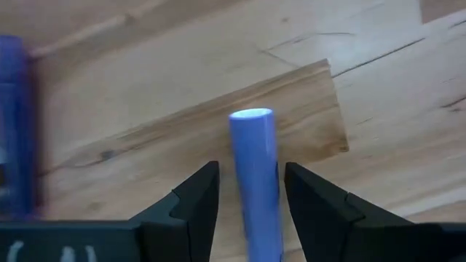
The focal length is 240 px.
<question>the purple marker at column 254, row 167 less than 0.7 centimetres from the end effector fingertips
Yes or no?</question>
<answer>no</answer>
